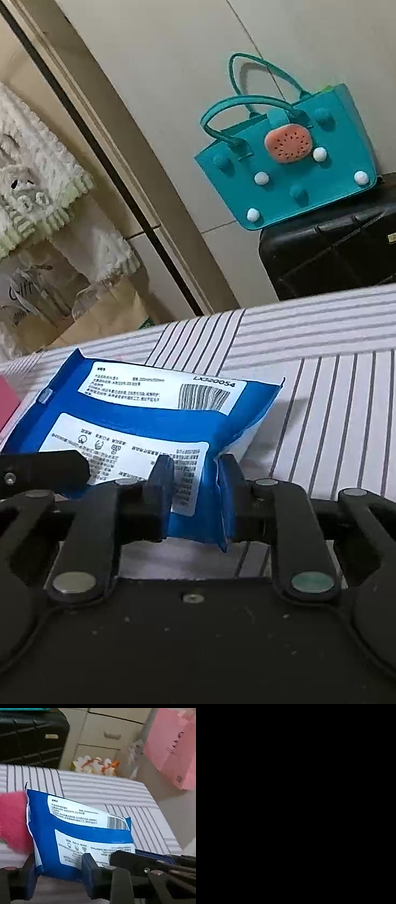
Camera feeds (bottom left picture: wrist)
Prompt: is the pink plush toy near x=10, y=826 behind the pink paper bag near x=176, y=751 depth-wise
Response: no

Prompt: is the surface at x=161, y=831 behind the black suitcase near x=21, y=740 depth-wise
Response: no

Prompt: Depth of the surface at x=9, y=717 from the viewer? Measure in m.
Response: approx. 0.649 m

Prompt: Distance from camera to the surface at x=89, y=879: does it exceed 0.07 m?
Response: yes

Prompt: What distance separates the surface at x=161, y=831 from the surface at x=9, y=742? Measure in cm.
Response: approx. 62.3 cm

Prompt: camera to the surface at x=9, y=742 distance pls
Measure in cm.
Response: approx. 69.3 cm

